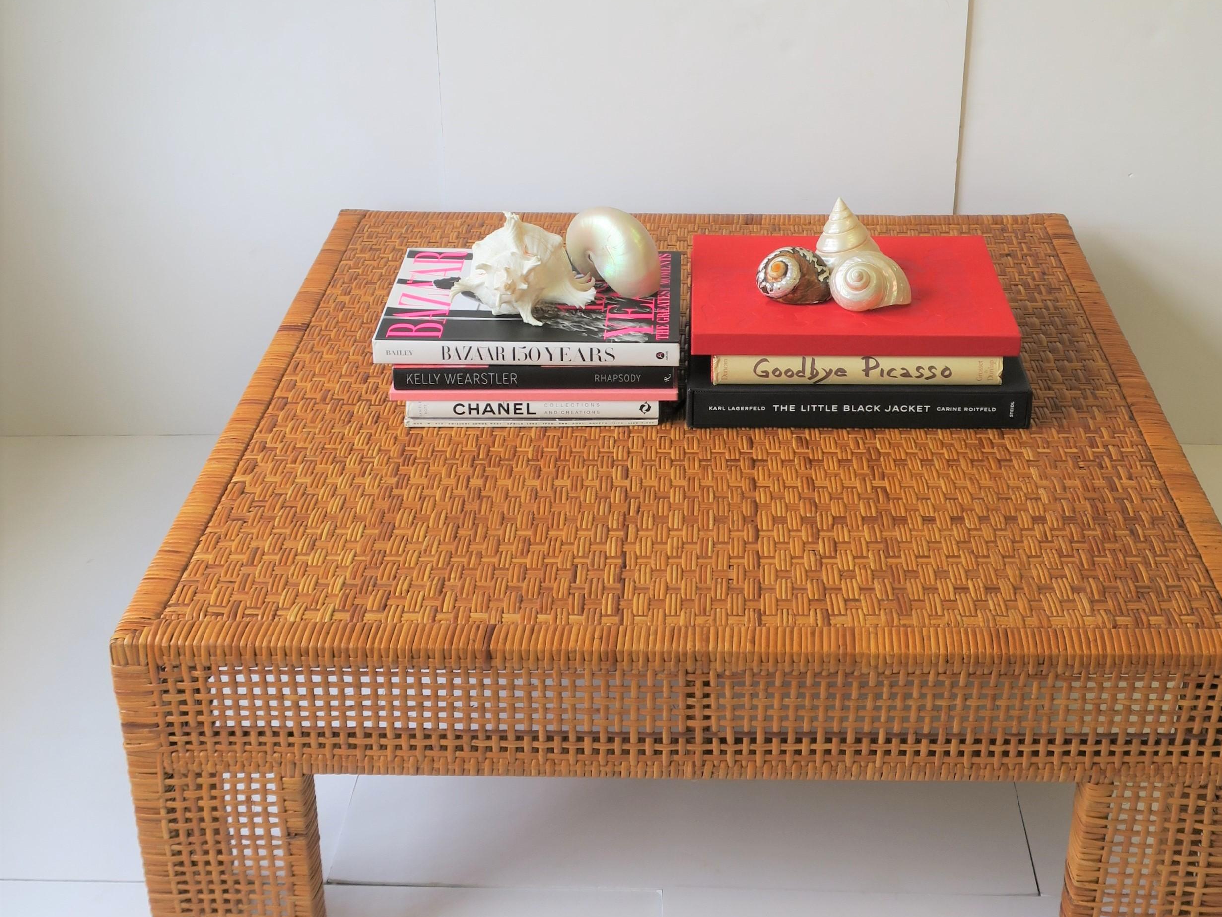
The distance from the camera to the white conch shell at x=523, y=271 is 2.60 m.
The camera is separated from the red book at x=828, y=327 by 2.58 m.
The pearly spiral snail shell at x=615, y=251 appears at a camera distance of 2.65 m.
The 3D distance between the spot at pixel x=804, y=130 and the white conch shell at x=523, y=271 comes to 0.64 m.
